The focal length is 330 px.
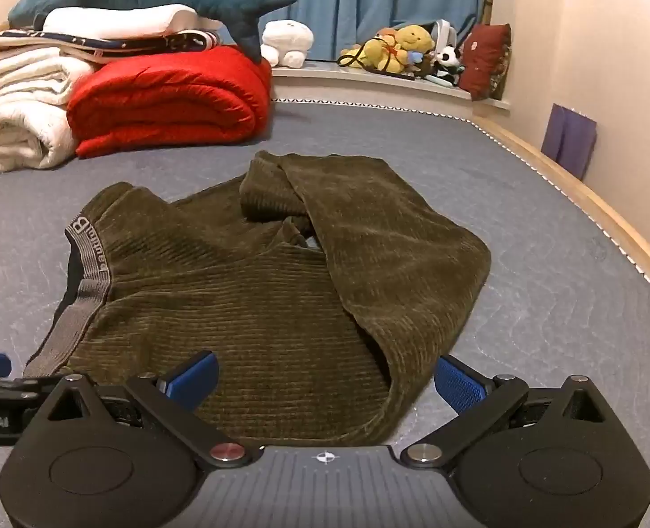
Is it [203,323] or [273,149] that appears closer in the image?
[203,323]

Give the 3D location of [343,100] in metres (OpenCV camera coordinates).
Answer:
(0.077, -0.685, 1.266)

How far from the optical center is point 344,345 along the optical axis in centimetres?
31.9

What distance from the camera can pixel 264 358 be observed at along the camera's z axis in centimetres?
30.1

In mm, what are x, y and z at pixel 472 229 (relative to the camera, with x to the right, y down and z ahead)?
(261, -63, 546)

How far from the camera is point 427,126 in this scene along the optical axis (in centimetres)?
111.7

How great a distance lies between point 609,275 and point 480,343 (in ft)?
1.344

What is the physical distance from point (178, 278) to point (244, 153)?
0.493 m

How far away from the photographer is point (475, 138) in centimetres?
108.0

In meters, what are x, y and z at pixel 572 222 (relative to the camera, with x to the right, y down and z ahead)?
(0.592, -0.108, 0.632)

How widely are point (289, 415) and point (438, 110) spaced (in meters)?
1.416

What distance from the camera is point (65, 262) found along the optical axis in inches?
15.80

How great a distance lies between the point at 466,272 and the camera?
0.390 metres

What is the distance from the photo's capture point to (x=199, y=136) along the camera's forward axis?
789mm

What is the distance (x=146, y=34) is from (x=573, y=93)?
63.17 inches

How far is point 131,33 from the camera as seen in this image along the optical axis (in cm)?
65.3

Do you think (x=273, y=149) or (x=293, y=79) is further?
(x=293, y=79)

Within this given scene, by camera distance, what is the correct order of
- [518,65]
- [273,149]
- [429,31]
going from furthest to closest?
[429,31]
[518,65]
[273,149]

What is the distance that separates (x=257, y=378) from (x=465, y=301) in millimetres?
240

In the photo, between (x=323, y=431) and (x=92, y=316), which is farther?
(x=92, y=316)

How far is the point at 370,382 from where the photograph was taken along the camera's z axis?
28.7cm

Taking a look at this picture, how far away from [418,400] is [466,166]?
722 mm

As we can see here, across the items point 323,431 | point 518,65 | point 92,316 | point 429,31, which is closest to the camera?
point 323,431
